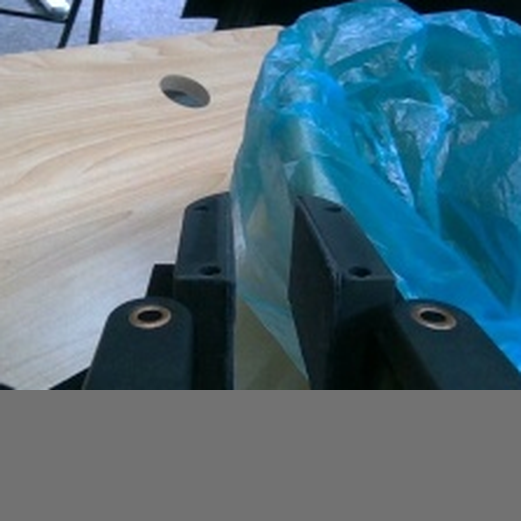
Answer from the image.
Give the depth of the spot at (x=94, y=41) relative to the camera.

Close to 110.6 centimeters.

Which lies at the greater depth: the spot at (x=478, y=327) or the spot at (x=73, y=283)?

That's the spot at (x=73, y=283).

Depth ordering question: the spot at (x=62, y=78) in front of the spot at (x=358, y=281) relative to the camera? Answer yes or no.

No.

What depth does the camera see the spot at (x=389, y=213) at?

I'd say 13.6 centimeters.

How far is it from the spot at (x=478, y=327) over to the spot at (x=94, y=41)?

~116.6 centimeters

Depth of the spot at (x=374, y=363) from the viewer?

Its depth is about 7.7 centimeters.

